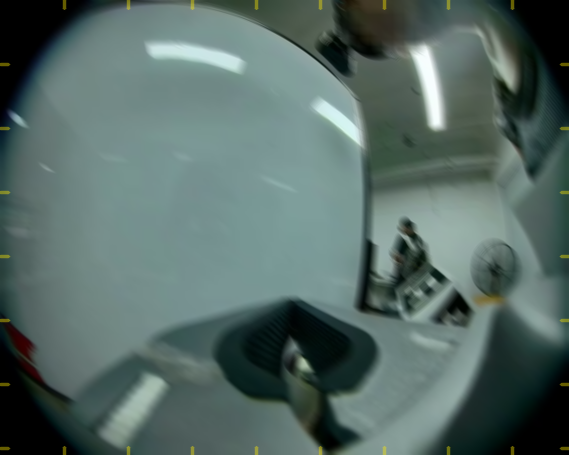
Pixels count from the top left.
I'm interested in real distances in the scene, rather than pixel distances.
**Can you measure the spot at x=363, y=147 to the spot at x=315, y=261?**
0.300 metres

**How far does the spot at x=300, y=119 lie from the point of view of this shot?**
0.180 metres

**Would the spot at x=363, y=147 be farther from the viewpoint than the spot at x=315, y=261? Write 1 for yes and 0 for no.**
1

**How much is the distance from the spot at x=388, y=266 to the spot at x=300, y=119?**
2.893 metres

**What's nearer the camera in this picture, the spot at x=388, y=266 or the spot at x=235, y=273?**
The spot at x=235, y=273

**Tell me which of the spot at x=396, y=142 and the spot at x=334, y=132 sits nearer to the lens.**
The spot at x=334, y=132

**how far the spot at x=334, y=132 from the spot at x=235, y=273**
0.293 metres

